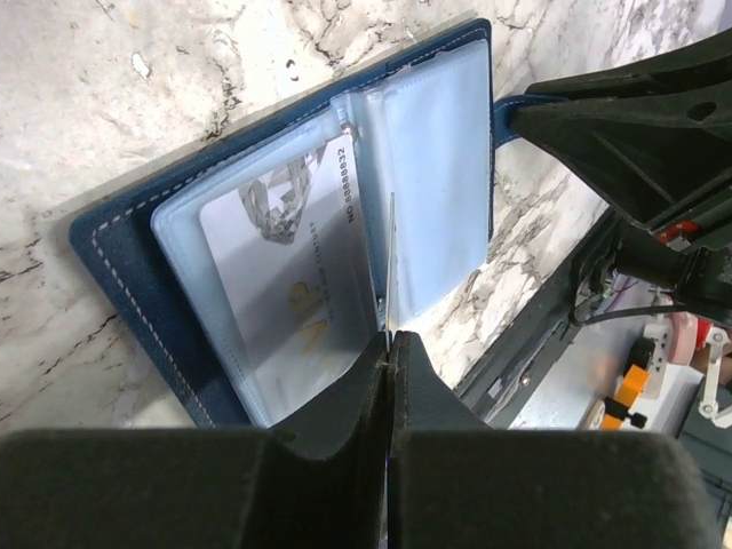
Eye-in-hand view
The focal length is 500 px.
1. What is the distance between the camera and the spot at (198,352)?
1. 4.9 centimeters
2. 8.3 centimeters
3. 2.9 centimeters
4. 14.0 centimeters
4
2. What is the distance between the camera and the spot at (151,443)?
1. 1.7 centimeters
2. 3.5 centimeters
2
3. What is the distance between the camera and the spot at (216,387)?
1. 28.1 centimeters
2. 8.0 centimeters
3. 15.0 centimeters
3
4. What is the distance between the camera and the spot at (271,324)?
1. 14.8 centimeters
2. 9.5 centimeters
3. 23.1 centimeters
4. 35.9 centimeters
1
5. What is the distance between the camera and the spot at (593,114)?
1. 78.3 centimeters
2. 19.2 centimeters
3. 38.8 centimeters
2
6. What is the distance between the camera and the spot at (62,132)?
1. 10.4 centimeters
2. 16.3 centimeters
1
